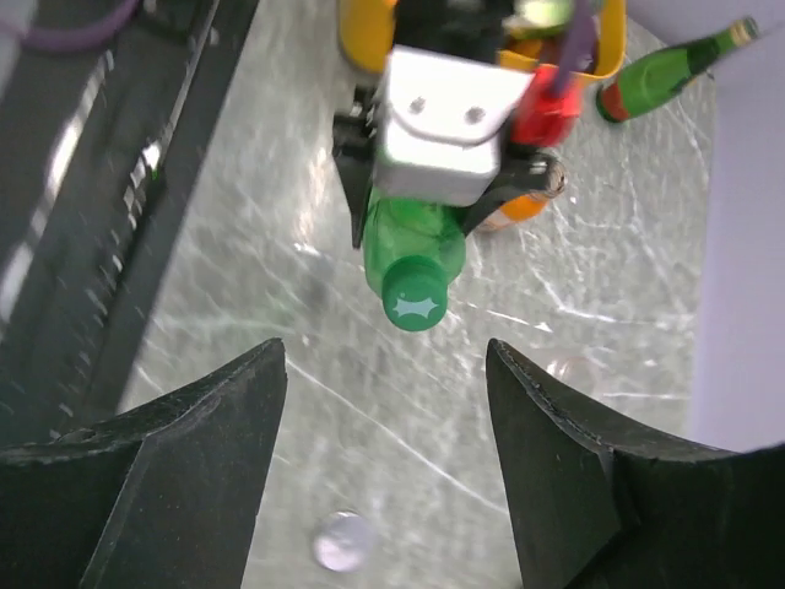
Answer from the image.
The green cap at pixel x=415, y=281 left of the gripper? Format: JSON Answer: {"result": false}
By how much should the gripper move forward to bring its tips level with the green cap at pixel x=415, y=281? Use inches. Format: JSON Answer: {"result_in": 2.3}
